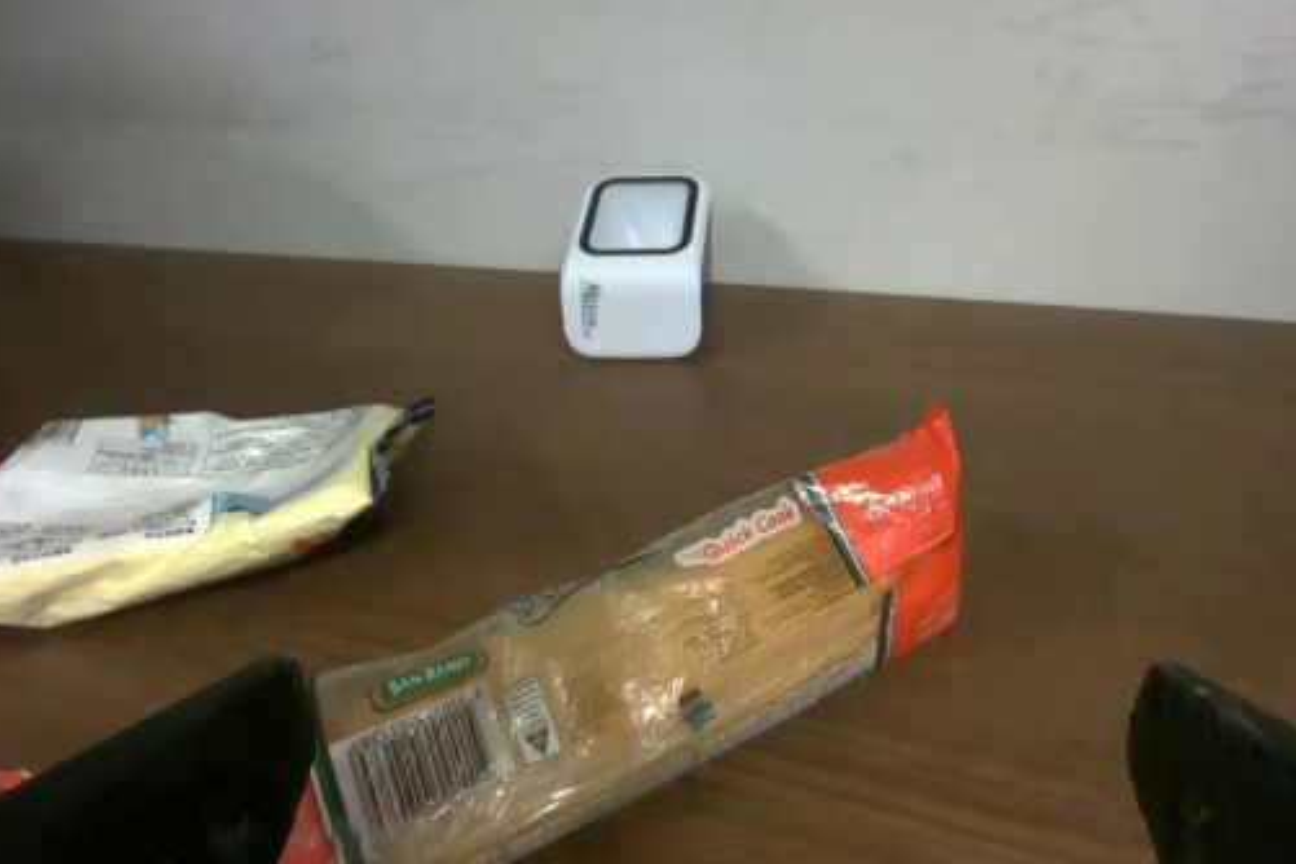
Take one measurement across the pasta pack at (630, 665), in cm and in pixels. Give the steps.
Actual span ~ 6.7 cm
Edge pixels: (592, 579), (678, 775)
Apparent span = sqrt((678 - 592)**2 + (775 - 579)**2) = 214 px
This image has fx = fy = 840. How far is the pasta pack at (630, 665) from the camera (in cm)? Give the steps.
Distance from the camera = focal length * actual span / apparent span = 840 * 6.7 / 214 = 26.3 cm
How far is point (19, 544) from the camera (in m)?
0.33
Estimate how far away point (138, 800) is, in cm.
6.7
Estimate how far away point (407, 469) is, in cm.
45.4
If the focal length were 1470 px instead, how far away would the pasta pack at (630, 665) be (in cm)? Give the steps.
Distance from the camera = focal length * actual span / apparent span = 1470 * 6.7 / 214 = 46.0 cm
